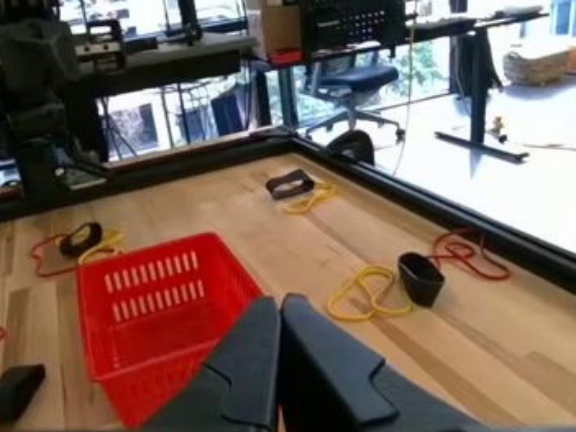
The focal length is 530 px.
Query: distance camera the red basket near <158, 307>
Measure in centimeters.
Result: 42.4 centimeters, roughly.
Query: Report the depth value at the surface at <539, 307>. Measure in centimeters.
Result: About 39.4 centimeters from the camera.
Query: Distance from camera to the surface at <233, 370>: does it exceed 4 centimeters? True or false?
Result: true
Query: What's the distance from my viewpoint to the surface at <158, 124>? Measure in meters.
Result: 3.373 meters.
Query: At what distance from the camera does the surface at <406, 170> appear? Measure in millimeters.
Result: Somewhere near 3238 millimeters.
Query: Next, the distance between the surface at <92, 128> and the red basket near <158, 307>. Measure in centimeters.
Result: roughly 68.9 centimeters
